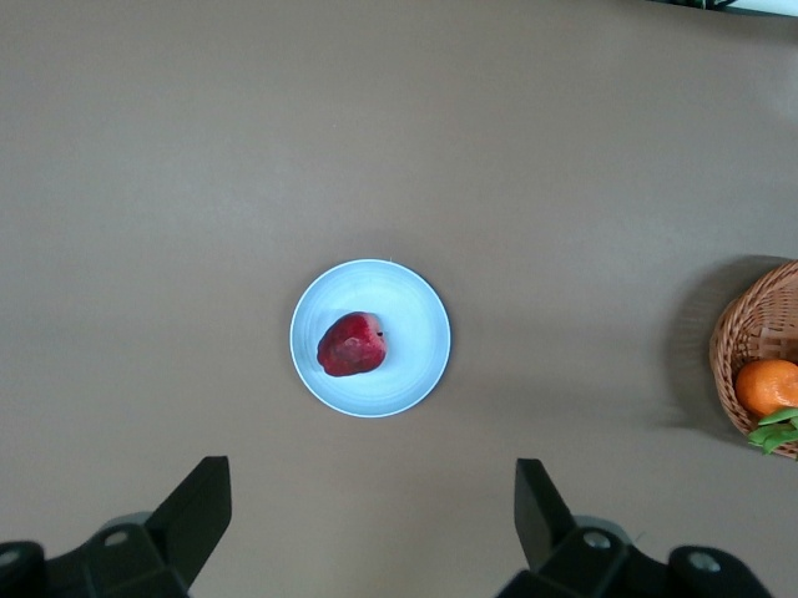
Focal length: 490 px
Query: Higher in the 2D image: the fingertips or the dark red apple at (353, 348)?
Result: In the 2D image, the dark red apple at (353, 348) appears higher than the fingertips.
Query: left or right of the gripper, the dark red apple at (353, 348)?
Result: I'm going with left.
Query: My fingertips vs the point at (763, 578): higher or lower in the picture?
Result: The fingertips are higher in the picture.
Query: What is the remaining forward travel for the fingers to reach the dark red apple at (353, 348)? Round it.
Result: 39 cm more.
